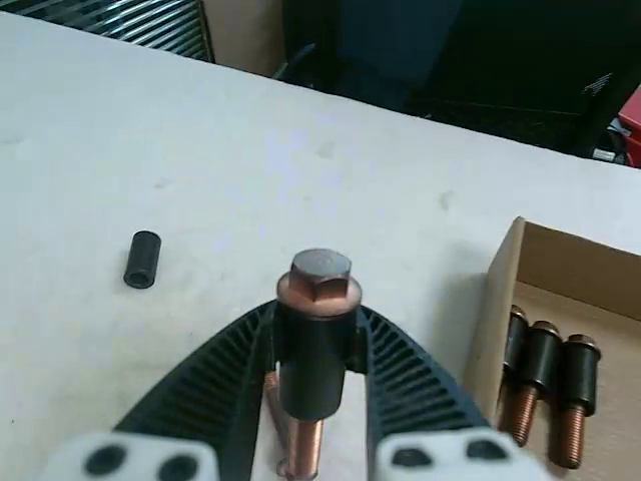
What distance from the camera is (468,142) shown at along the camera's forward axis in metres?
0.430

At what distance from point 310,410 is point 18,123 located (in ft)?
1.331

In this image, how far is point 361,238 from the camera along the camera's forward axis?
325mm

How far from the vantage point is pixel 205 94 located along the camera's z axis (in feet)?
1.511

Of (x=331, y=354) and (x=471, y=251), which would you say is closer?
(x=331, y=354)

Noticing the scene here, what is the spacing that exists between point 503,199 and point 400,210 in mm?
90

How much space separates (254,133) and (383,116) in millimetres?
131

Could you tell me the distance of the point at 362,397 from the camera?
0.780 feet

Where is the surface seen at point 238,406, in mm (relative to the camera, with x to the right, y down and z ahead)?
(-18, 32, 89)

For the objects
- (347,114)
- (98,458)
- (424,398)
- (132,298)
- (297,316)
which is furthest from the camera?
(347,114)

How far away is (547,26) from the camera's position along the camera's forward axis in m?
0.509

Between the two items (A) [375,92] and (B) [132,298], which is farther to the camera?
(A) [375,92]

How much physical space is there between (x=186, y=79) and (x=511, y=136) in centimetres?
46.1

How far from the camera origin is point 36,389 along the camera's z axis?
227 mm

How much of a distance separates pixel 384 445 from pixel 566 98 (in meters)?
0.654

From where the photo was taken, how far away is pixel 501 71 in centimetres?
57.2

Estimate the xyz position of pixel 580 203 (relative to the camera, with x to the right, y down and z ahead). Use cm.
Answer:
(20.7, -3.1, 37.6)

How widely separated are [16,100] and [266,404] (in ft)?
1.278

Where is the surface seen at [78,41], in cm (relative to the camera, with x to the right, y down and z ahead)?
(-29.4, -23.3, 52.9)

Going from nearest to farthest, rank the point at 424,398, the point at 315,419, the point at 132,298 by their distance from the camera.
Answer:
the point at 424,398, the point at 315,419, the point at 132,298

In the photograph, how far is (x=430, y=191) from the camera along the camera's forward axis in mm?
372

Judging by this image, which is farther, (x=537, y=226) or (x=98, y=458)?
(x=537, y=226)

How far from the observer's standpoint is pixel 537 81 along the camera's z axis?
584mm
